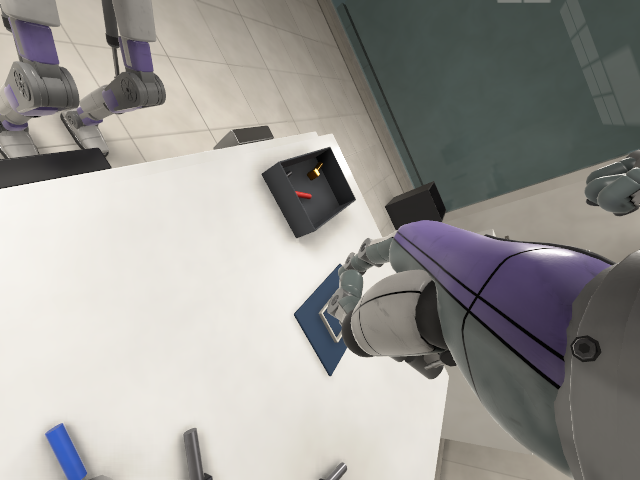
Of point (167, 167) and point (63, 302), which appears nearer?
point (63, 302)

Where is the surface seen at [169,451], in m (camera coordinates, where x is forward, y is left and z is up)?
(0.242, 0.138, -0.195)

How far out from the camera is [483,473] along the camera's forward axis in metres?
1.976

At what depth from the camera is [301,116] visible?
2128mm

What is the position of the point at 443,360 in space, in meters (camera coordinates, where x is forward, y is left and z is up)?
(0.119, -0.056, -0.054)

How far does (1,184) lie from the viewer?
0.216 metres

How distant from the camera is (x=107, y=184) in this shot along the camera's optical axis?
0.863ft

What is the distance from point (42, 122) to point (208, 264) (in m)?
1.096

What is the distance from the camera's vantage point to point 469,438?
1.296 metres

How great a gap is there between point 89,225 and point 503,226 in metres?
3.918

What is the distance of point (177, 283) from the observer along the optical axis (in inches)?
11.29

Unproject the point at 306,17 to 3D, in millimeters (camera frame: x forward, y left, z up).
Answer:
(2702, 138, 2281)

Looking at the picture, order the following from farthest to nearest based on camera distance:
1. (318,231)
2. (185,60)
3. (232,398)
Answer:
(185,60) > (318,231) > (232,398)

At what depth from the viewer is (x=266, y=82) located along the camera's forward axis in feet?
6.250

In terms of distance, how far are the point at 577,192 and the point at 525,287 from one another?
3872mm

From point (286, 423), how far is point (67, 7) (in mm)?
1686

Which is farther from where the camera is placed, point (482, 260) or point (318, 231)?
point (318, 231)

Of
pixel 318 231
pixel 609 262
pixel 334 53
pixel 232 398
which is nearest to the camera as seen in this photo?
pixel 609 262

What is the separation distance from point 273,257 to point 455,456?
2.750 meters

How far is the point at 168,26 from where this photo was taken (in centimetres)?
140.1

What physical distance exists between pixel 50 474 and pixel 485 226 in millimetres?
3942

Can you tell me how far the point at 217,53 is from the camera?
161.7 centimetres

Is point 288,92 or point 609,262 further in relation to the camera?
point 288,92
